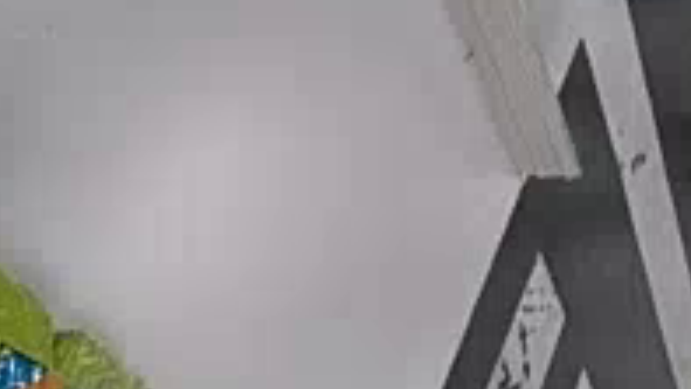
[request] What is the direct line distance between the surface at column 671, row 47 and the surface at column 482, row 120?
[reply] 401.7 cm
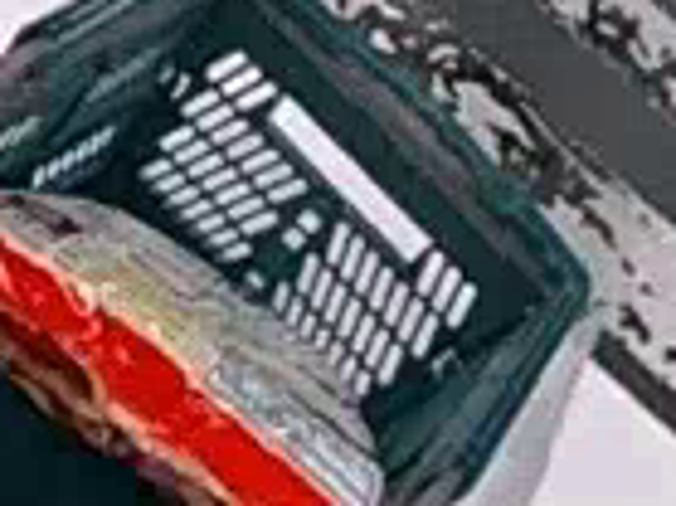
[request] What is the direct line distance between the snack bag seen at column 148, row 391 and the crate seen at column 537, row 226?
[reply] 18.4 cm
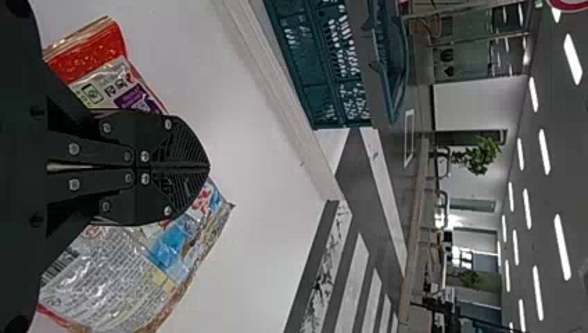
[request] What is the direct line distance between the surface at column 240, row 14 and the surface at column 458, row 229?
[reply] 1445.8 cm
